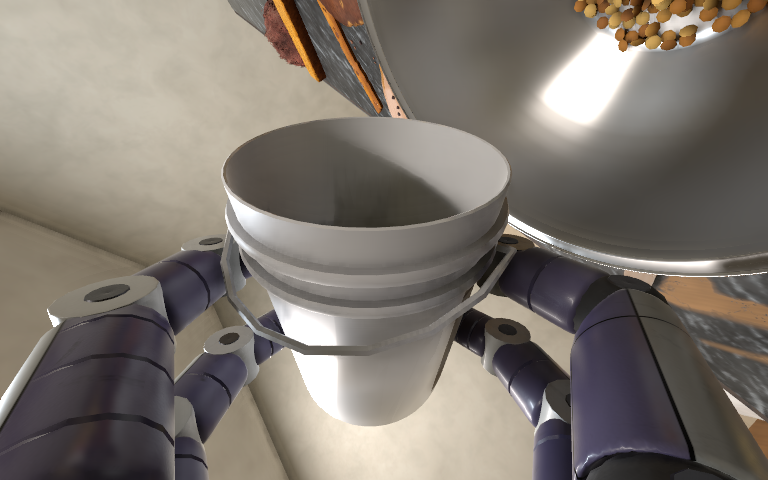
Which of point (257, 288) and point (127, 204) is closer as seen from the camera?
point (127, 204)

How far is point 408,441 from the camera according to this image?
2.344 meters

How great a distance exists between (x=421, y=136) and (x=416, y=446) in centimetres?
272.7

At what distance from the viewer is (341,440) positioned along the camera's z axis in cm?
245.2

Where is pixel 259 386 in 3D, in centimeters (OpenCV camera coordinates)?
(-117.5, 138.2, 280.2)

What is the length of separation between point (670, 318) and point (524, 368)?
0.079 m

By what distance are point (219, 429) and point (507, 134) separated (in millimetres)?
2745

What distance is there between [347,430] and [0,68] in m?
3.135

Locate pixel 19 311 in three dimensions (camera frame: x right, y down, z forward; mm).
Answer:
(-1934, 379, 1576)

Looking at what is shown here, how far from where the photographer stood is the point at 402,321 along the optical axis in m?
0.114

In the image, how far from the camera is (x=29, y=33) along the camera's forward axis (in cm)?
152.2

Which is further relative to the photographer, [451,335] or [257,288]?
[257,288]

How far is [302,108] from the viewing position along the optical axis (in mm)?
2694

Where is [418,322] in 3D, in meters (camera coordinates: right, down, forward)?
(0.014, 0.033, 0.118)

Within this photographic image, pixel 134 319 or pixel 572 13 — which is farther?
pixel 572 13

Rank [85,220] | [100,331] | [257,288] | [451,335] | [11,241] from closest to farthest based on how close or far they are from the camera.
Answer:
[100,331], [451,335], [11,241], [85,220], [257,288]

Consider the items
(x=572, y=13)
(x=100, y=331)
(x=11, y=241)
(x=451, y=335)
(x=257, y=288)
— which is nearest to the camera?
(x=100, y=331)

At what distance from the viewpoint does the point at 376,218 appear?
0.214 meters

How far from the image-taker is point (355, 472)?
2333mm

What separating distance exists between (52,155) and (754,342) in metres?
2.987

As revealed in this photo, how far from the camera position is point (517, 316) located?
8.400 feet

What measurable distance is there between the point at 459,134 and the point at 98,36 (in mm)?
2486

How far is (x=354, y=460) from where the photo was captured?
2370mm
